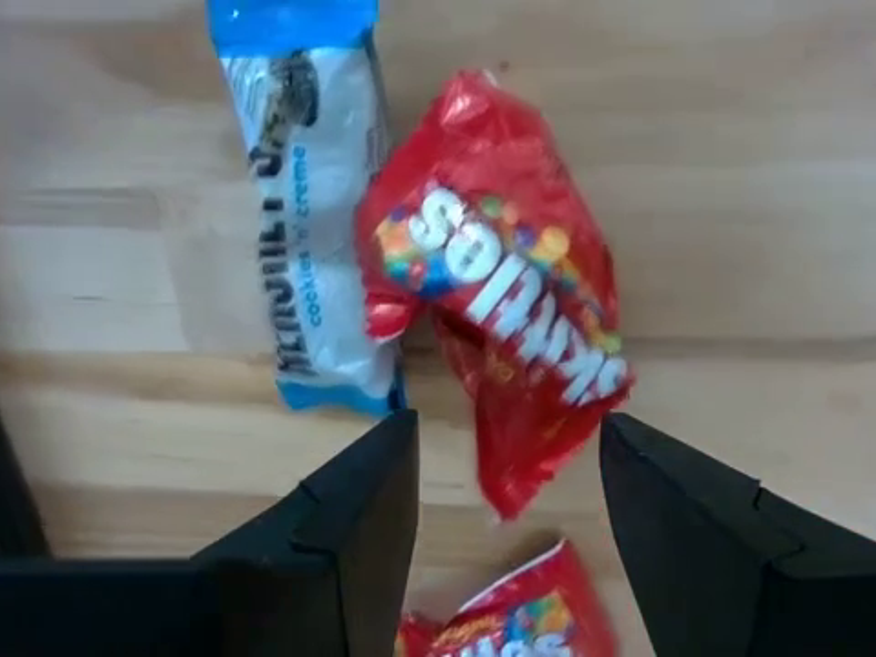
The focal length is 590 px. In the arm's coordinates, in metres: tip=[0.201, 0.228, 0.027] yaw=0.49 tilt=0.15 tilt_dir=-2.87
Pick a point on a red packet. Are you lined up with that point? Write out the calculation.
Red packet: at (499, 311)
Going straight down, the gripper lands at: (514, 419)
Gap right in the image ≈ -0.003 m
Gap up in the image ≈ 0.023 m
Image right, in the arm's axes = (cos(yaw), sin(yaw)) = (cos(0.49), sin(0.49)) = (0.882, 0.471)
Image up, in the arm's axes = (-sin(yaw), cos(yaw)) = (-0.471, 0.882)
Move = gap right × image right + gap up × image up = -0.003 × (0.882, 0.471) + 0.023 × (-0.471, 0.882) = (-0.013, 0.019) m
Target = tip + move = (0.201, 0.228) + (-0.013, 0.019) = (0.188, 0.247) m
Length of the move = √((-0.013)² + 0.019²) = 0.023 m
Lined up (within 0.02 m)? 0.023 ≥ 0.02, so no
